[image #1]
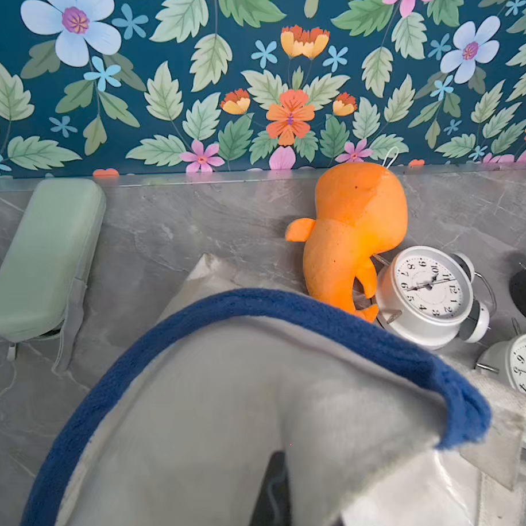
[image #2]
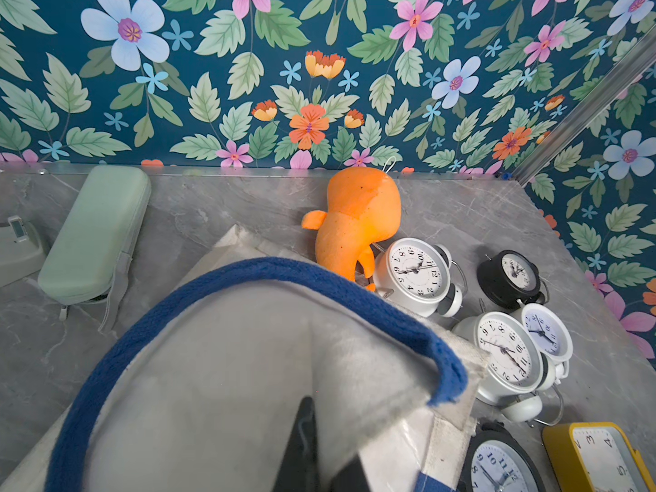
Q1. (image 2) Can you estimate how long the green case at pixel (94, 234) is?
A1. 6.8 inches

